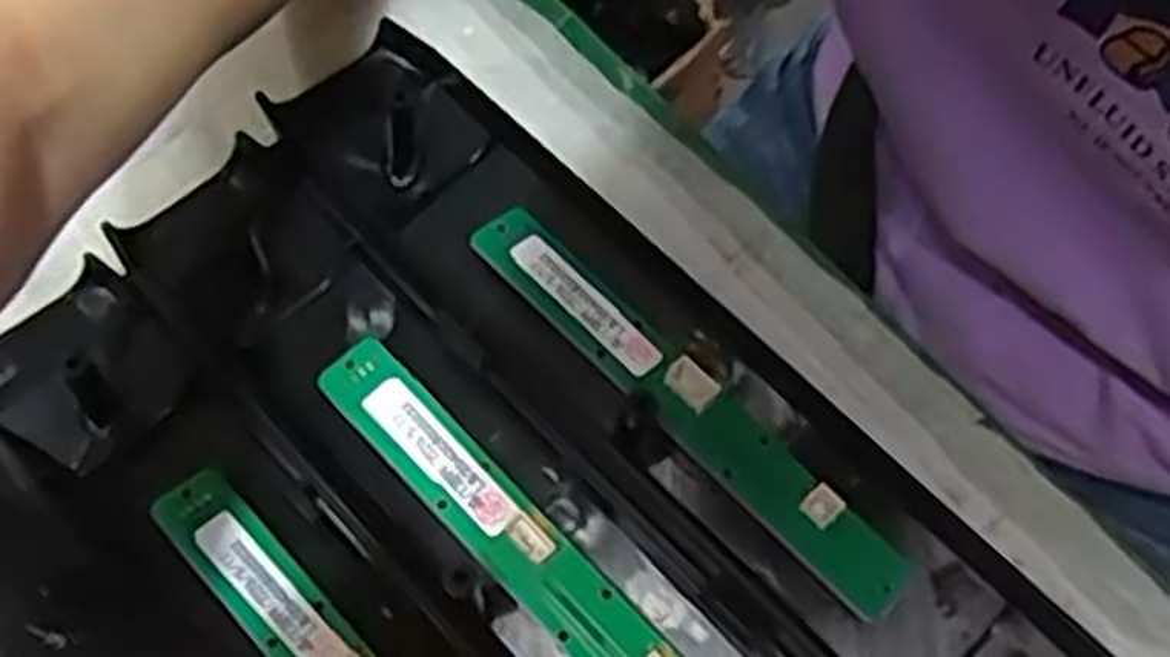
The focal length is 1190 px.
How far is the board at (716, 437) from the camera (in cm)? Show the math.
Opposite edges: (495, 219), (896, 600)
Physical span ≈ 13.7 cm
Span in pixels = sqrt((896 - 495)^2 + (600 - 219)^2) = 553 px
Depth = focal length * physical span / span in pixels = 1190 * 13.7 / 553 = 29.5 cm
